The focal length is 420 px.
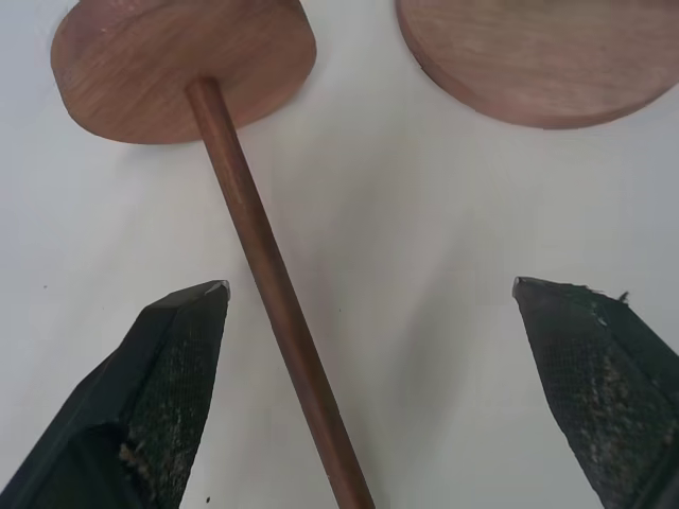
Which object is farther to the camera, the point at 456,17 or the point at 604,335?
the point at 456,17

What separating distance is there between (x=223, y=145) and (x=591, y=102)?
14.8 cm

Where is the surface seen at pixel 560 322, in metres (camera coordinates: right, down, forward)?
(0.044, 0.013, 0.083)

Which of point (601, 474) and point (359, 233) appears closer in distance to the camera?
point (601, 474)

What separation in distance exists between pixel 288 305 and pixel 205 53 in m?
0.081

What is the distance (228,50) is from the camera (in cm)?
12.9

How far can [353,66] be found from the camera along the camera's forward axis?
196 mm

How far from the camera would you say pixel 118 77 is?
12.3 centimetres

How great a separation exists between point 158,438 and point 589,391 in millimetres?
73

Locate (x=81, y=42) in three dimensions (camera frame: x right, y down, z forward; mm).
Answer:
(-67, -56, 108)

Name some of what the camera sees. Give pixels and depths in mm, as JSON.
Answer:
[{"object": "rod", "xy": [265, 275], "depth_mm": 133}]

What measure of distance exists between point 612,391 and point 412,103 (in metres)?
0.154

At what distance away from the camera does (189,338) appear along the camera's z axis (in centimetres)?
7.7

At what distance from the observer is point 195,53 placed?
12.5 centimetres

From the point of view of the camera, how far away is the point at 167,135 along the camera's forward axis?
166mm

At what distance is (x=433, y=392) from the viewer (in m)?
0.155

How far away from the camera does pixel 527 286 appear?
98 millimetres
